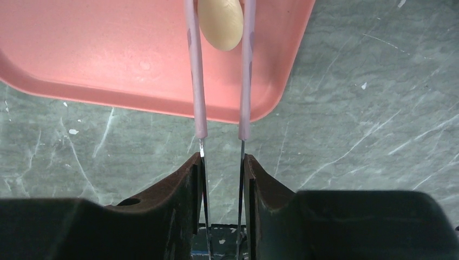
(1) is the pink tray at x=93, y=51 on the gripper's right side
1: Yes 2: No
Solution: 2
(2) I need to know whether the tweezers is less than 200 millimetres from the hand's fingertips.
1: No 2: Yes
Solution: 2
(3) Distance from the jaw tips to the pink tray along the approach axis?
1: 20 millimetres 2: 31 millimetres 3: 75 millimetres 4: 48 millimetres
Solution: 3
